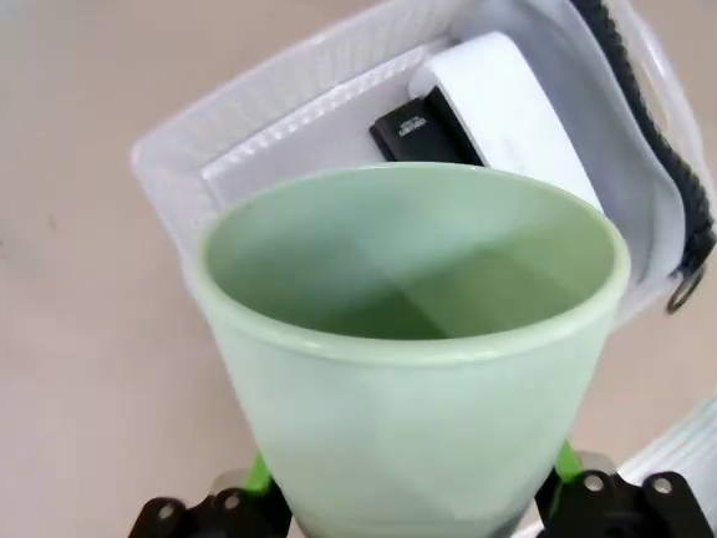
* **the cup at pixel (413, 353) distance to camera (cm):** 5.8
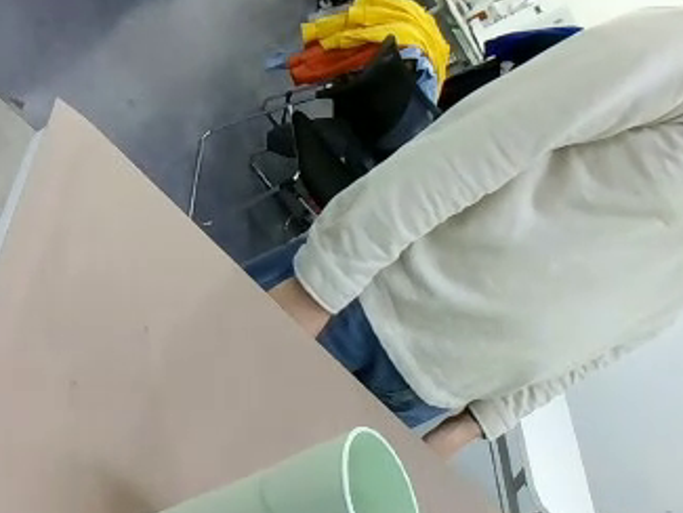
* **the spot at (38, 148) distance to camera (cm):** 50.8
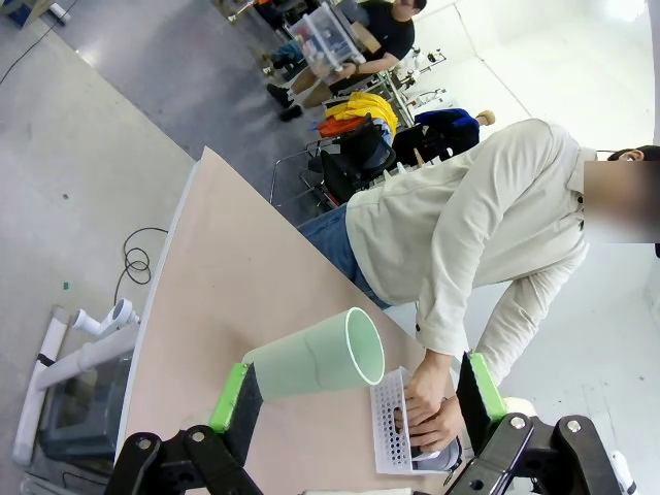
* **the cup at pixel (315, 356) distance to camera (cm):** 38.5
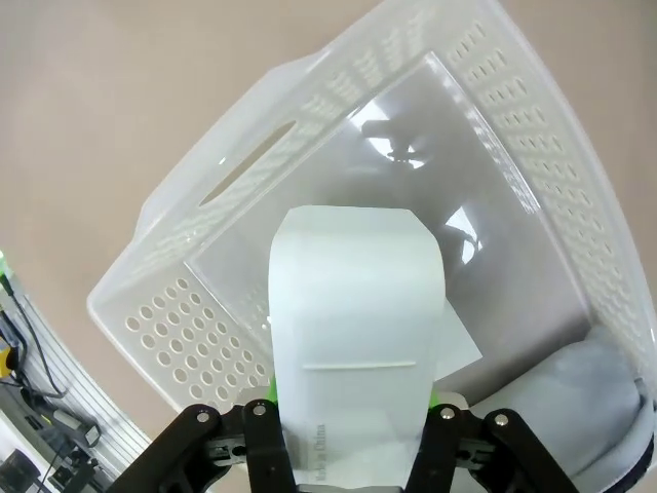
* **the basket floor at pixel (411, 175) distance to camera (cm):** 18.0
